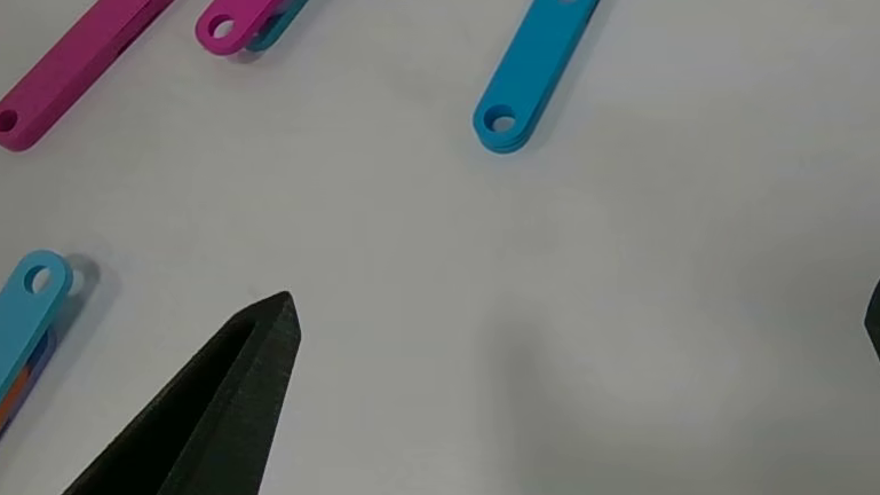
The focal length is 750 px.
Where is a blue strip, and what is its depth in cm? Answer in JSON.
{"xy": [553, 24], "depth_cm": 23.7}
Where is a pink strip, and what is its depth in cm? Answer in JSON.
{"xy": [60, 70], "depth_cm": 26.4}
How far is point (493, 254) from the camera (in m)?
0.227
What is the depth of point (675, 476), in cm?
20.1
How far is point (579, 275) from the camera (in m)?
0.221
